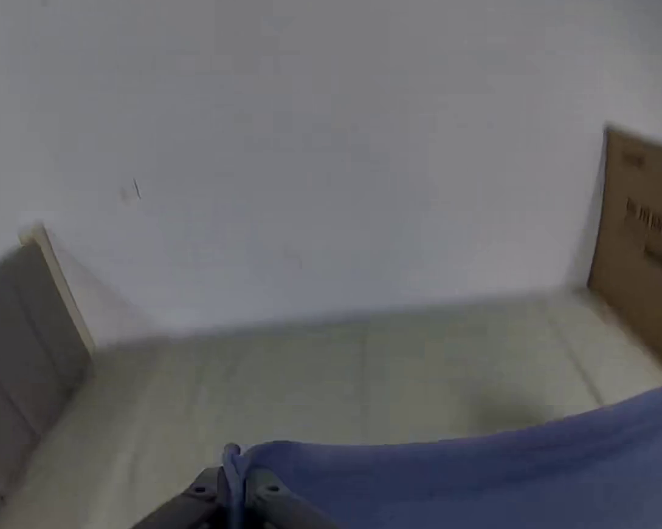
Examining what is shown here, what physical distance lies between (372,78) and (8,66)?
81.8cm

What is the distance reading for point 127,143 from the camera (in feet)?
2.054

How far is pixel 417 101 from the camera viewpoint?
0.694 metres

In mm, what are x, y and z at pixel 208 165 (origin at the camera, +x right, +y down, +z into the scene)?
(-244, -215, 680)

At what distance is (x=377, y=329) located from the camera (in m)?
0.790

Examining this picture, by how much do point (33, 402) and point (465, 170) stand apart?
1073 mm

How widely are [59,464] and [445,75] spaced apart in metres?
1.098

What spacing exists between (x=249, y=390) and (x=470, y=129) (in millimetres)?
734

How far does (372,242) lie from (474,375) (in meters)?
0.361

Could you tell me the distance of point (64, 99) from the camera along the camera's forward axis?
1.817ft

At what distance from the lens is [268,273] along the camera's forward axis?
793 mm

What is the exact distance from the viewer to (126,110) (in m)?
0.600

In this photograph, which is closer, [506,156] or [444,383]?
[444,383]

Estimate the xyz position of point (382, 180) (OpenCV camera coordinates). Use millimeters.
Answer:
(116, -182, 749)

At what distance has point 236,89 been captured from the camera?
24.87 inches

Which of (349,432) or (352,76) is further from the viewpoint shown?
(352,76)

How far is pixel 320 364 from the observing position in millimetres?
682

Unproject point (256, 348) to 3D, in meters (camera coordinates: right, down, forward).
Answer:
(-0.162, 0.186, 0.740)

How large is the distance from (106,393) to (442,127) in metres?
0.941

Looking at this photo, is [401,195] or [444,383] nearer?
[444,383]

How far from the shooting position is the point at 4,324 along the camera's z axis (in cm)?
45.4
